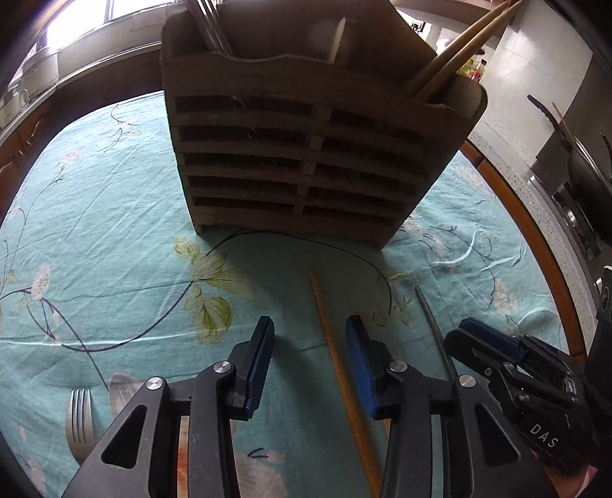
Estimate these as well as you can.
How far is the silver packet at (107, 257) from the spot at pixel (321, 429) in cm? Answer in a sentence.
I can't find the silver packet in this picture.

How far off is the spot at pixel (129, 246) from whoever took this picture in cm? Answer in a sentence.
The z-distance from the camera to the spot at pixel (129, 246) is 14.1cm.

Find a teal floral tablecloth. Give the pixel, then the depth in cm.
(114, 229), 14.4cm

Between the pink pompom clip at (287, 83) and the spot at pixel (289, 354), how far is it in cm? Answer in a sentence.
I don't see a pink pompom clip.

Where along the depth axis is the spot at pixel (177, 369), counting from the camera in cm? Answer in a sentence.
Measured from the camera, the spot at pixel (177, 369) is 11.2cm away.

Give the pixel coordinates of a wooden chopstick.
(337, 356)

